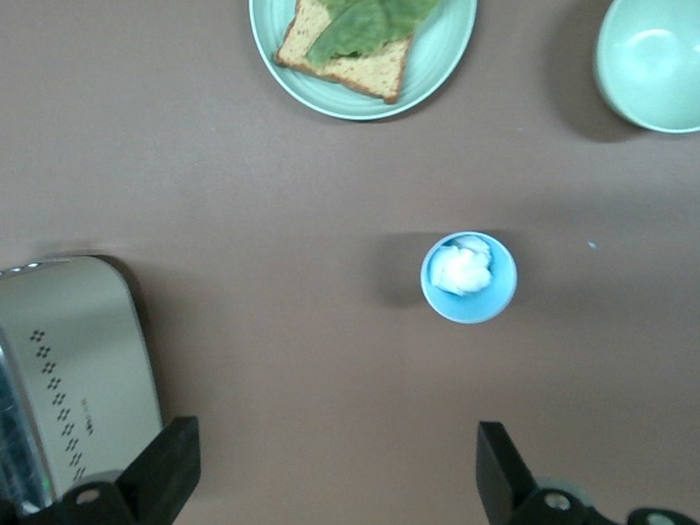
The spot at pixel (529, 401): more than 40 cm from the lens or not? Yep.
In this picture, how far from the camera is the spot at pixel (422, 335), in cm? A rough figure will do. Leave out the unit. 49
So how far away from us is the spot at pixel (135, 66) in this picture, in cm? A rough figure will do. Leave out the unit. 47
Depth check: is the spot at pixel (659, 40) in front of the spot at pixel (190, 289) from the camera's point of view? Yep.
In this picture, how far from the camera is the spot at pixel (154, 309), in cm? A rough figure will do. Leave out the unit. 51
